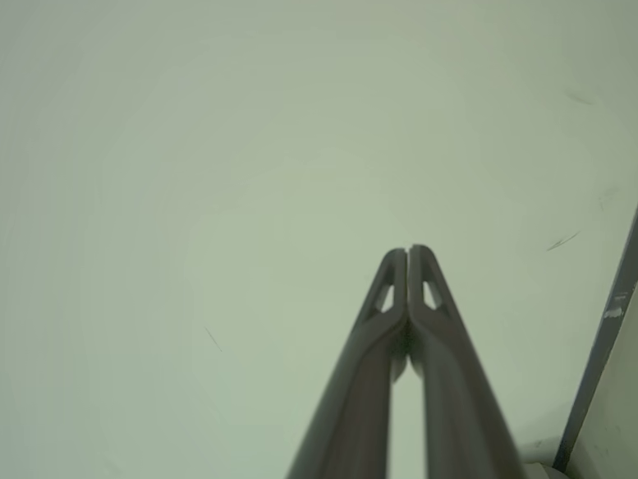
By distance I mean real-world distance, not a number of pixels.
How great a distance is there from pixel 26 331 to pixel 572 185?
34.36 inches

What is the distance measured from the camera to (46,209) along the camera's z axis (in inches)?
23.18

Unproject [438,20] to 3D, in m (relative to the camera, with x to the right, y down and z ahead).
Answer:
(0.141, -0.260, 0.461)

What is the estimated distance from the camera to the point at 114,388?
74.7 cm

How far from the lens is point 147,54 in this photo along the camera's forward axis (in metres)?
0.492

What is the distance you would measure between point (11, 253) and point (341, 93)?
49.8cm

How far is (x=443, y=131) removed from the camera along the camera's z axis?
540mm

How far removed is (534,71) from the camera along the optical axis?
1.608ft

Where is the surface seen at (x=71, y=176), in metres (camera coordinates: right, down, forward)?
(-0.311, -0.081, 0.568)

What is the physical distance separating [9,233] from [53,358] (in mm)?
225

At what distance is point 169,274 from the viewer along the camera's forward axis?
0.640m

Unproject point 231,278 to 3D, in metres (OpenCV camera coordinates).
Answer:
(-0.128, 0.058, 0.647)

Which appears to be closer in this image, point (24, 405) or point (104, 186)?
point (104, 186)

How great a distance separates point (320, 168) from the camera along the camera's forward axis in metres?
0.563

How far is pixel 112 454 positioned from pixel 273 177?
651 mm

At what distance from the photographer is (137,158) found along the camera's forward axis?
21.94 inches

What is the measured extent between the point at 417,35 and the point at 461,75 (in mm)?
78

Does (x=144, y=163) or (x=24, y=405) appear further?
(x=24, y=405)

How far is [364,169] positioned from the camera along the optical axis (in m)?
0.566

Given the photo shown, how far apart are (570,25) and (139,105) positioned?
53.4 centimetres
